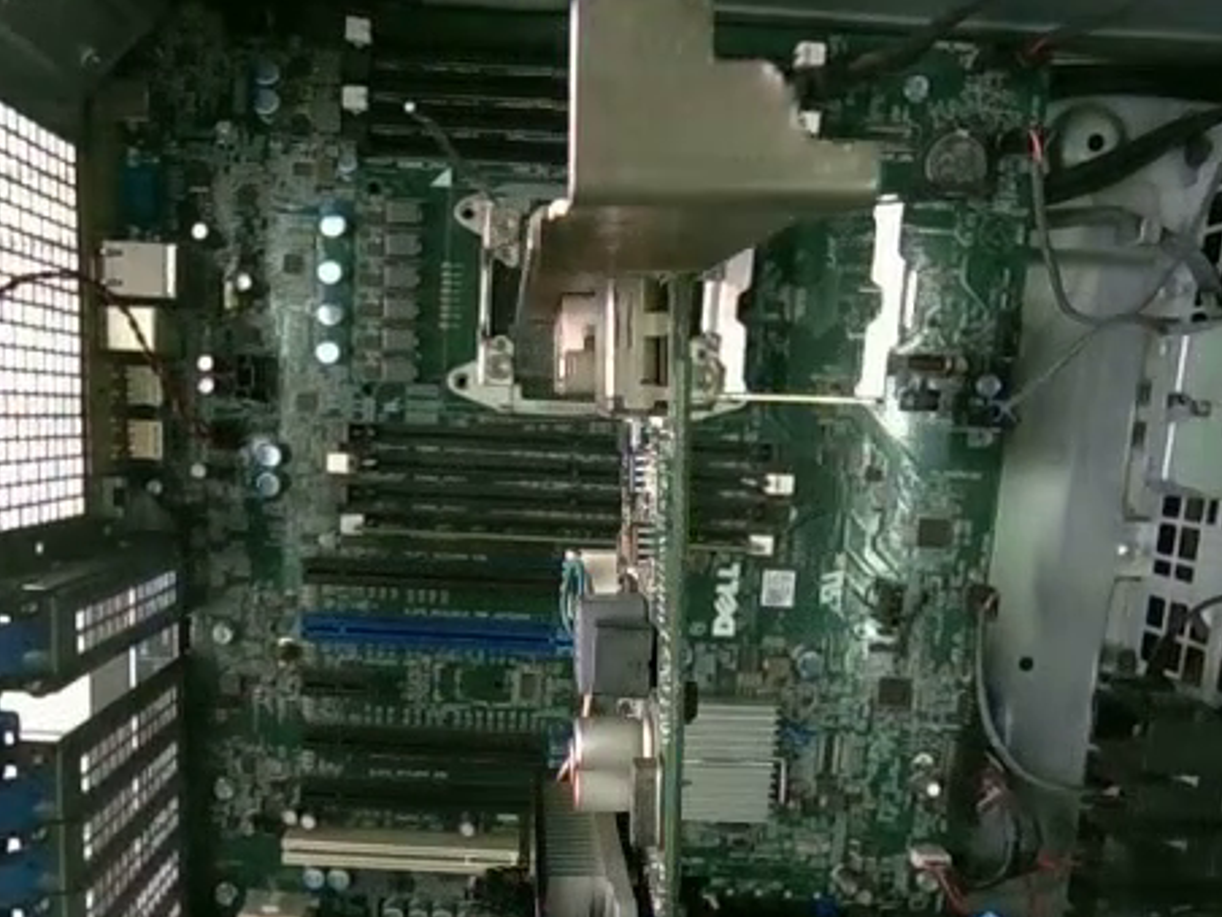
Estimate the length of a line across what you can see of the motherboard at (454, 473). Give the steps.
Physical size ≈ 30.3 cm
Edges: (121, 470), (995, 480)
Size in the image = √((995 - 121)² + (480 - 470)²) = 874 px
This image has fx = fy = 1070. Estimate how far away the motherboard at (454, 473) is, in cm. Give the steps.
Depth = focal length · physical size / size in the image = 1070 · 30.3 / 874 = 37.1 cm
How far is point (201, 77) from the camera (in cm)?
35.0
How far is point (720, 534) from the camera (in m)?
0.372
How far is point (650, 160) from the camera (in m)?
0.083
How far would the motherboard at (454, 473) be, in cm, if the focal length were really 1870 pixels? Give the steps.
Depth = focal length · physical size / size in the image = 1870 · 30.3 / 874 = 64.8 cm
